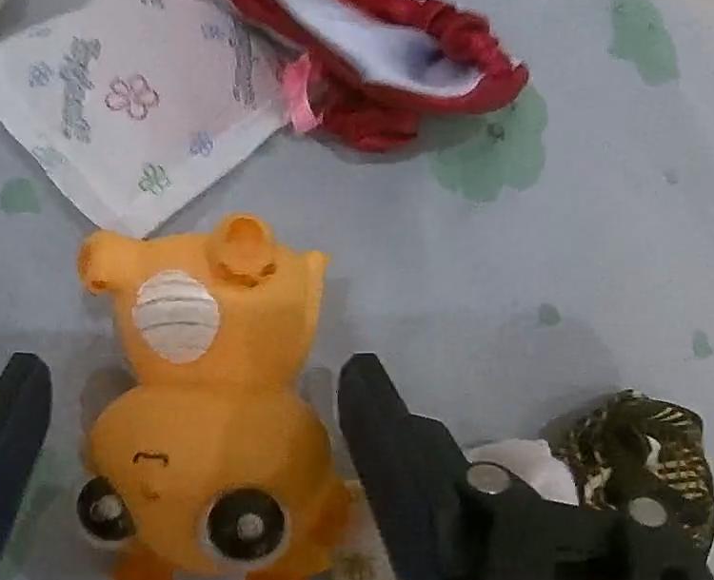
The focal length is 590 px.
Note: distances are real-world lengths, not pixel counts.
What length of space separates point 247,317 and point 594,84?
0.186 metres

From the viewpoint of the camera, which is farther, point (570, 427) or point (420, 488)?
point (570, 427)

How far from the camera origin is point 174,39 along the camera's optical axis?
0.504ft

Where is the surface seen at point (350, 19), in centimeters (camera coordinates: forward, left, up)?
(14.8, -0.1, 7.3)

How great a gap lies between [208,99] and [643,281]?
16.0 cm

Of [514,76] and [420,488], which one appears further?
[514,76]

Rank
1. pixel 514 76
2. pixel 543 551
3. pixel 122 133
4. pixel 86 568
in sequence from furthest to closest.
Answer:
1. pixel 514 76
2. pixel 122 133
3. pixel 86 568
4. pixel 543 551

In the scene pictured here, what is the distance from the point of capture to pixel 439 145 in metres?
0.187

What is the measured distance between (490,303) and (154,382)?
0.105 meters

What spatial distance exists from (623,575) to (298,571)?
0.211ft

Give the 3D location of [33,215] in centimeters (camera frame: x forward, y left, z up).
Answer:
(14.2, 8.8, 1.9)

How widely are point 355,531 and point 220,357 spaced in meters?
0.051

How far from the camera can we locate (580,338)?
0.589 feet

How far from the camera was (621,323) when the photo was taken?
0.186 metres

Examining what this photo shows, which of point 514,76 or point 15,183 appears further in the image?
point 514,76

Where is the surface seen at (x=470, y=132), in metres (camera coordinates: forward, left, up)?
(0.192, -0.040, 0.051)

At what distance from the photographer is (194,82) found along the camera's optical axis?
0.153 m

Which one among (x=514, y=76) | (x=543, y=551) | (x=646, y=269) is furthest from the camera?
(x=646, y=269)

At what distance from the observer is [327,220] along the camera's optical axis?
0.547 feet

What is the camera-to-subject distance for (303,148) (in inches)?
6.76

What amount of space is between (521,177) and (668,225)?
71mm

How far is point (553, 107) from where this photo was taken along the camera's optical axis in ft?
0.681

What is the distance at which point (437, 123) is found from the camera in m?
0.190
